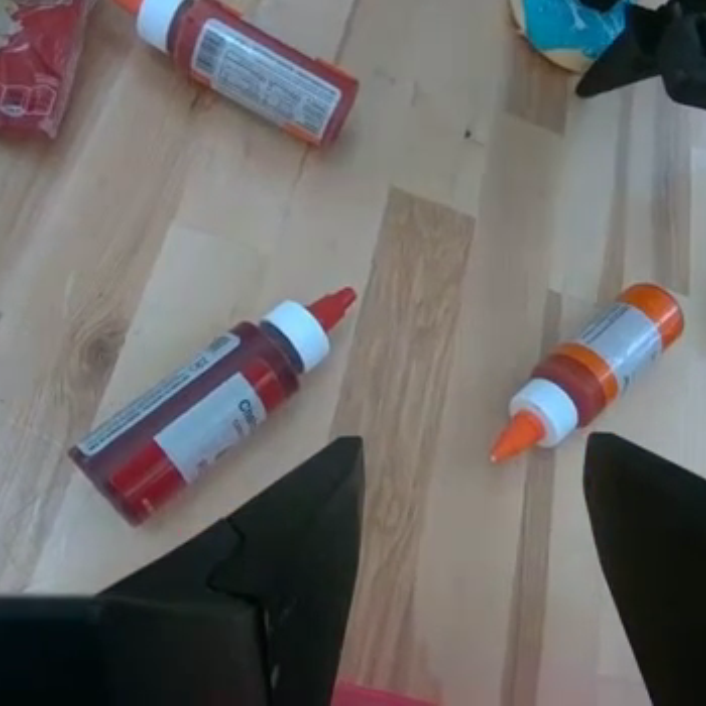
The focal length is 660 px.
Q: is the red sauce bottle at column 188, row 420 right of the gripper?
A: no
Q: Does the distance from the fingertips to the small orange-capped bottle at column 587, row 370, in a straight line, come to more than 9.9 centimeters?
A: yes
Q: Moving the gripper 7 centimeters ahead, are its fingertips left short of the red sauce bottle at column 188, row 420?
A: yes
